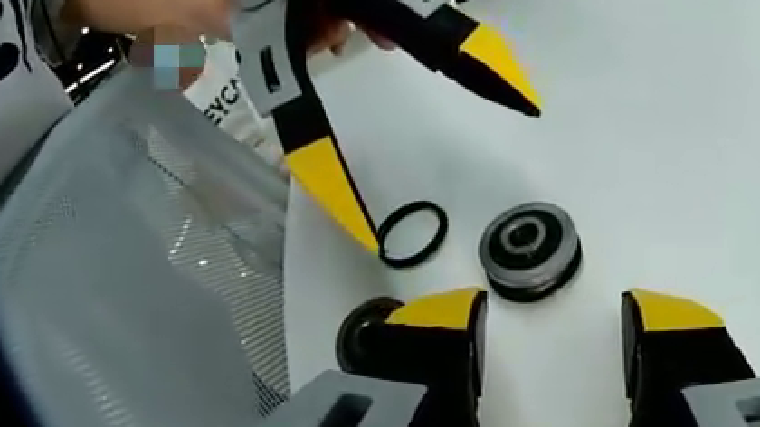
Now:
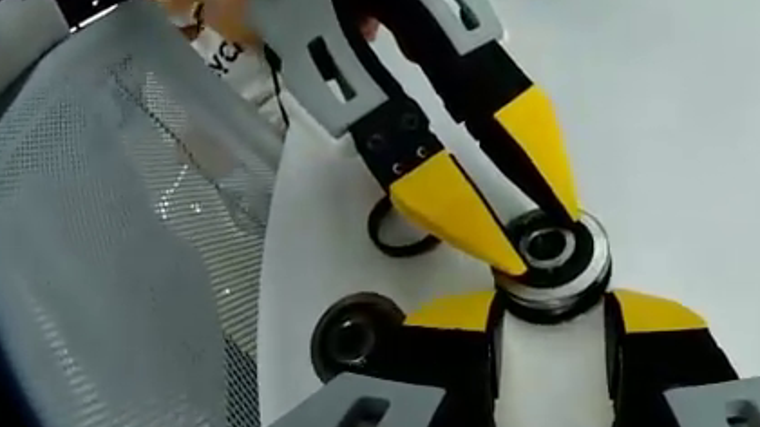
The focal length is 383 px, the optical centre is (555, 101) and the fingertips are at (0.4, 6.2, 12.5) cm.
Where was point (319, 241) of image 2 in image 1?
[333, 263]
